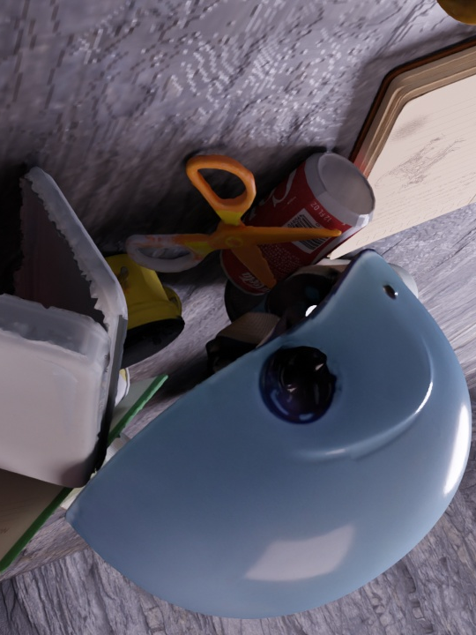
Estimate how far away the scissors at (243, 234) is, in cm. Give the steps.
Edges: (197, 155), (321, 239)
Actual size across the view ≈ 8.7 cm
Size in pixels = sqrt((321 - 197)^2 + (239 - 155)^2) = 150 px
Focal length ≈ 810 px
Depth = focal length * actual size / size in pixels = 810 * 8.7 / 150 = 47.0 cm
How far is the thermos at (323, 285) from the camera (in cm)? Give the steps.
Edges: (224, 300), (407, 272)
Actual size across the view ≈ 15.7 cm
Size in pixels = sqrt((407 - 224)^2 + (300 - 272)^2) = 185 px
Depth = focal length * actual size / size in pixels = 810 * 15.7 / 185 = 68.7 cm
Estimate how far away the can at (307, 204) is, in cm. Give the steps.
Edges: (231, 282), (360, 171)
Actual size across the view ≈ 10.7 cm
Size in pixels = sqrt((360 - 231)^2 + (282 - 171)^2) = 170 px
Depth = focal length * actual size / size in pixels = 810 * 10.7 / 170 = 51.0 cm
